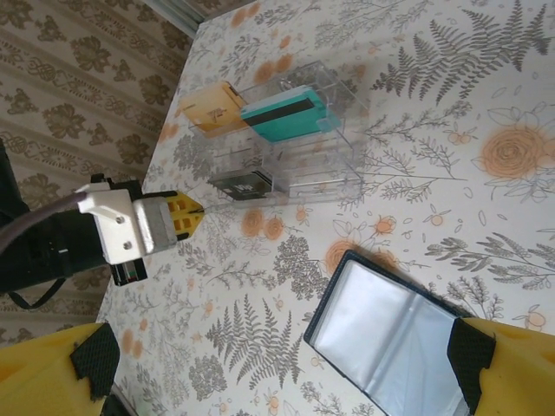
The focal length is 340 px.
can u tell if the strap is left or right of gripper
Answer:
left
Would a 30 cm advance of the TCP along its approach vector fall short of the strap?
Answer:
no
